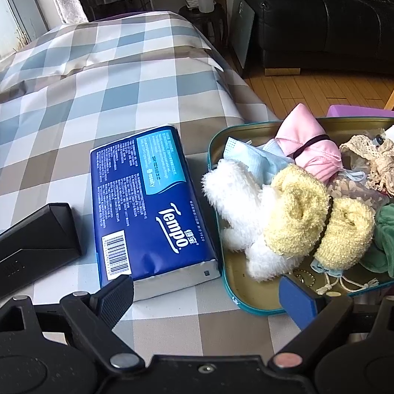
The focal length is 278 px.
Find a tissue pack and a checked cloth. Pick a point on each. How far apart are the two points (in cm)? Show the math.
Tissue pack: pixel (149, 210), depth: about 21.9 cm
Checked cloth: pixel (20, 121), depth: about 40.2 cm
Offset across the image: about 34.2 cm
Depth offset = 40.2 - 21.9 = 18.3 cm
Distance = sqrt(offset across the image^2 + depth offset^2) = sqrt(34.2^2 + 18.3^2) = 38.8 cm
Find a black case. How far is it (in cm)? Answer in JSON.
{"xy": [20, 251], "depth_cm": 23.7}
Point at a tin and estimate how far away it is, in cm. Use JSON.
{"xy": [233, 293], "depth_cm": 21.4}
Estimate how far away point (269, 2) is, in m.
0.697
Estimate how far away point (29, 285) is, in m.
0.258
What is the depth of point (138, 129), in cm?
35.0
